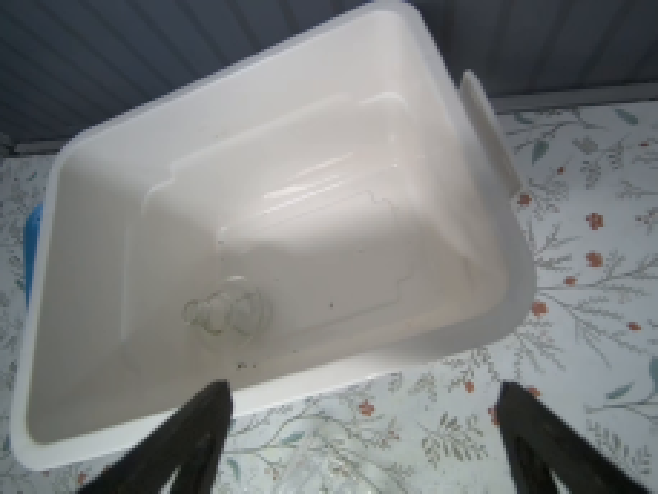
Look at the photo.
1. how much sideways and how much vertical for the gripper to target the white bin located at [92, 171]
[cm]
24.7 cm to the left; 2.7 cm up
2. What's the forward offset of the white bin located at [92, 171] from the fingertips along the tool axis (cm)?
19.4 cm
